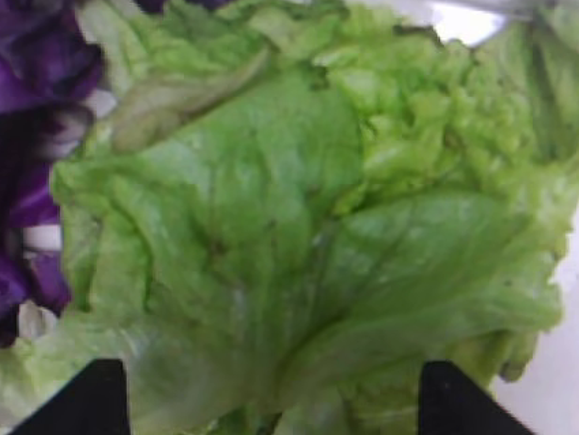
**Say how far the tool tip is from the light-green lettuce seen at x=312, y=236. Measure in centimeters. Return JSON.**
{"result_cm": 3.3}

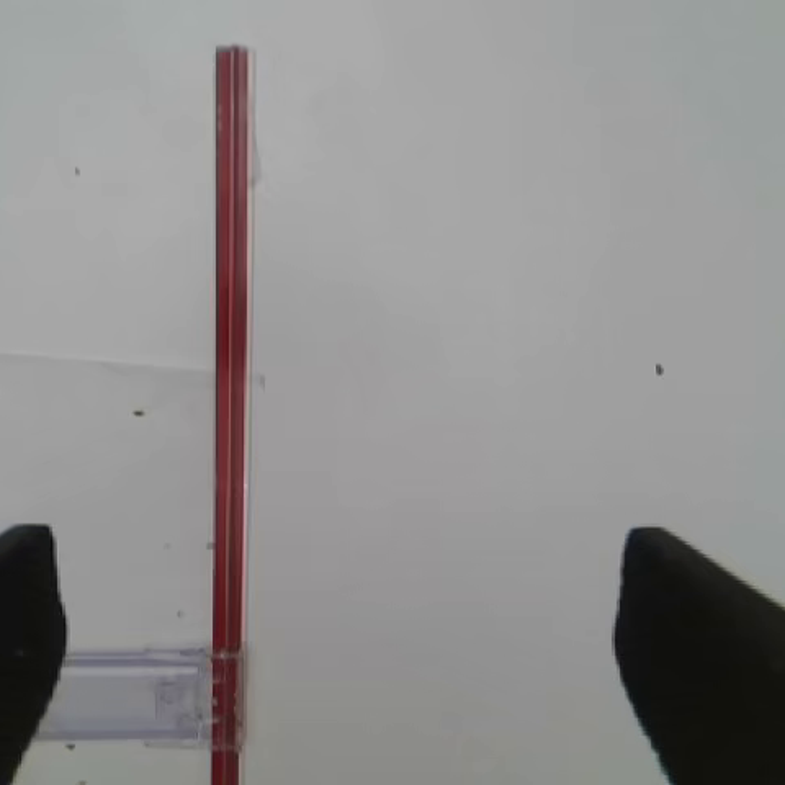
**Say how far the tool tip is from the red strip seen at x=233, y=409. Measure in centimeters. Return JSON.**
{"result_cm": 16.7}

